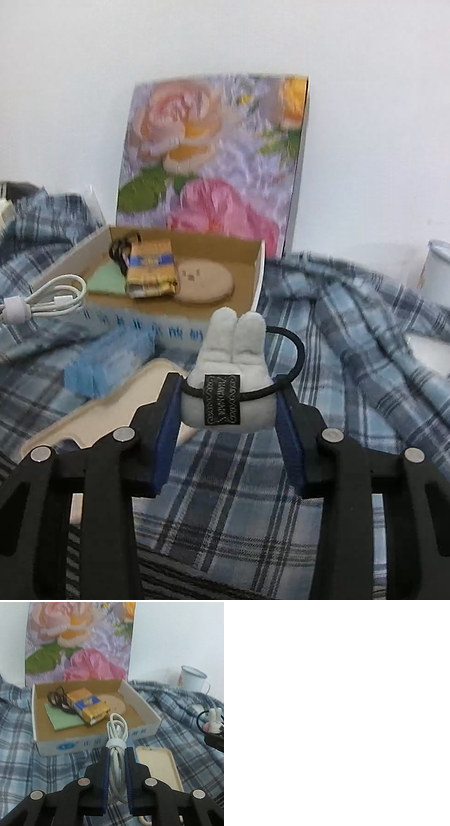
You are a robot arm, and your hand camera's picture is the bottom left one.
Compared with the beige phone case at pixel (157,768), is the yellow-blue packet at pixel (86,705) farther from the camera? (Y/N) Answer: Y
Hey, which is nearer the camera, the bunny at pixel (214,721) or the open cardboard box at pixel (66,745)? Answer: bunny
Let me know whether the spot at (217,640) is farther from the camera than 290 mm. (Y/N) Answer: Y
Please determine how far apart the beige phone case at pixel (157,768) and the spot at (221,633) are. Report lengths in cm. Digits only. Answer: 73
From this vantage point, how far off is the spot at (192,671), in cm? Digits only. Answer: 53
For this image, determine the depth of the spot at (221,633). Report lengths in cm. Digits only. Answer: 54
